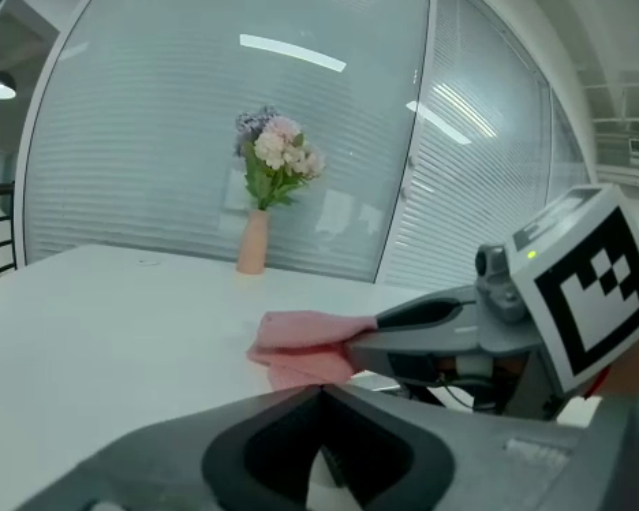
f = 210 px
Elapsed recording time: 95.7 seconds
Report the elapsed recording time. The elapsed recording time is 95.7 seconds.
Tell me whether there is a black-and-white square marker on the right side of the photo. Yes, there is
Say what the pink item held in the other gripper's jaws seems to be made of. Soft fabric
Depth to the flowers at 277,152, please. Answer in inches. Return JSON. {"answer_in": 11}
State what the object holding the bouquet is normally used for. It is normally used for holding and displaying flowers.
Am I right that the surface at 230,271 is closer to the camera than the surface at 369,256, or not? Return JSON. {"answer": true}
